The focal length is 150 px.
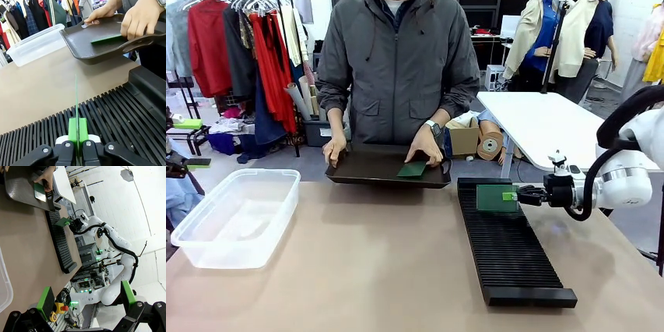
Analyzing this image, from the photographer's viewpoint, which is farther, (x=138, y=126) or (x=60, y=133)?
(x=60, y=133)

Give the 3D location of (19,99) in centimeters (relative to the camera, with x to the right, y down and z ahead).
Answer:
(-19.1, 5.0, 42.0)

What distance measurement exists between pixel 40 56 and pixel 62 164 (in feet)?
2.328

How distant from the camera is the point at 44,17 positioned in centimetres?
169.7

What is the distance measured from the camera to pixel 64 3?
3542mm

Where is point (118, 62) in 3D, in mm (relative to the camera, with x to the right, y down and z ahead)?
(102, -60, 419)

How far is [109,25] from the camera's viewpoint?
552 mm

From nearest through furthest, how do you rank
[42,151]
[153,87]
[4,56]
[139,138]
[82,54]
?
[42,151], [139,138], [153,87], [82,54], [4,56]

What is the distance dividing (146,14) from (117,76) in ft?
0.595

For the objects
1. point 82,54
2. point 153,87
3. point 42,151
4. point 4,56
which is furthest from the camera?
point 4,56

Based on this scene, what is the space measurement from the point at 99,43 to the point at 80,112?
225mm

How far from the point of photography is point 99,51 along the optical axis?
369mm

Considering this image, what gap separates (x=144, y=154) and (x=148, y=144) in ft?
0.049

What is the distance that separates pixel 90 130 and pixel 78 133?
4.15 inches

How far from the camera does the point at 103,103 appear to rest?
0.267m

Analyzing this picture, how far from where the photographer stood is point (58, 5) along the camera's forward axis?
1.685 meters

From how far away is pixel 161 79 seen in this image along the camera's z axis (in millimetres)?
228

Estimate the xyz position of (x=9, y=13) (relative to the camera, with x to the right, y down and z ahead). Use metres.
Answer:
(-0.935, -0.903, 1.602)

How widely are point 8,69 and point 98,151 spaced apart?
808 millimetres

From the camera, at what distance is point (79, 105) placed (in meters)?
0.283

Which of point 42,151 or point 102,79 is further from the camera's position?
point 102,79

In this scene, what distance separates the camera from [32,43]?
67.0 cm

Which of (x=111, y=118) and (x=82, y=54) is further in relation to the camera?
(x=82, y=54)
